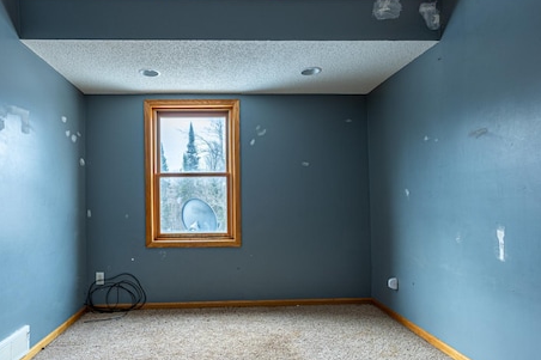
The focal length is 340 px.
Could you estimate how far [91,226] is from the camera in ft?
9.78

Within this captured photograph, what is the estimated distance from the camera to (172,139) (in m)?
3.32

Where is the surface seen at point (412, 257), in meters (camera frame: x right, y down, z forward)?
(1.07, 0.61, 2.72)

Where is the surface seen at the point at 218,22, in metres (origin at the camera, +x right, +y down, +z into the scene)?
(-0.35, -1.00, 2.20)

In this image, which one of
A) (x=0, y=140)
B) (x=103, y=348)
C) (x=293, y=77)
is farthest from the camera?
(x=293, y=77)

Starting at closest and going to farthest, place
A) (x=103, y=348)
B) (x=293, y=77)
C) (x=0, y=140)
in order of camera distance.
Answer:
(x=0, y=140) < (x=103, y=348) < (x=293, y=77)

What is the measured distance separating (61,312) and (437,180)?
293 centimetres

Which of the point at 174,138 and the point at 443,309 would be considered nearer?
the point at 443,309

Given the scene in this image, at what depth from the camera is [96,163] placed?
304cm

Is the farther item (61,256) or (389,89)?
(389,89)

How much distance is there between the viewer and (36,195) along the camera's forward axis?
211 cm

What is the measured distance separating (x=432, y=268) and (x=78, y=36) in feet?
9.21

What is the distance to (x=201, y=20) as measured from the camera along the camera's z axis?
2185mm

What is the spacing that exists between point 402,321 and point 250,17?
254 centimetres

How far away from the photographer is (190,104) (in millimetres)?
3244

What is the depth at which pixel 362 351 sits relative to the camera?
2.26 metres

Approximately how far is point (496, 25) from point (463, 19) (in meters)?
0.29

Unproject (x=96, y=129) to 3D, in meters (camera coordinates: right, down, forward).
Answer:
(-1.67, -0.48, 3.07)

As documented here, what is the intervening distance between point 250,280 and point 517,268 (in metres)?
2.05

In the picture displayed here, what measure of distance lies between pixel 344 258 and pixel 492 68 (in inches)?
78.2

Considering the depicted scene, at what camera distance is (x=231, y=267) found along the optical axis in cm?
318

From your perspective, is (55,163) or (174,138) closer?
(55,163)

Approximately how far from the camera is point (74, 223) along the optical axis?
2.73m
